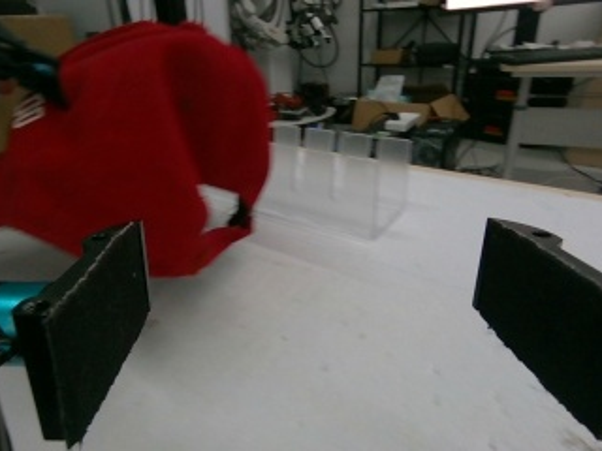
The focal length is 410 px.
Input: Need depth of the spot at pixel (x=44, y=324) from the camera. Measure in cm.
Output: 6
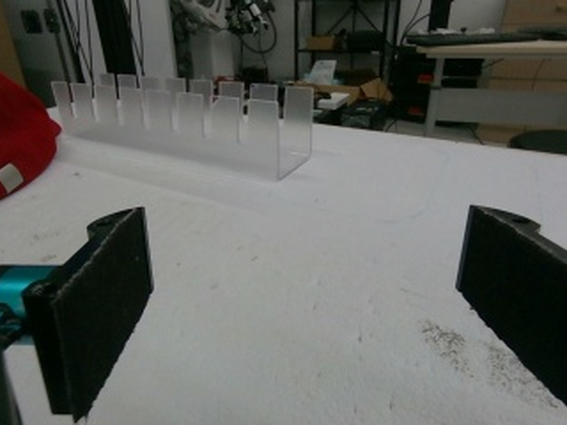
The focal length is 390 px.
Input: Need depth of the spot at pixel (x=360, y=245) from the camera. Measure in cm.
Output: 24
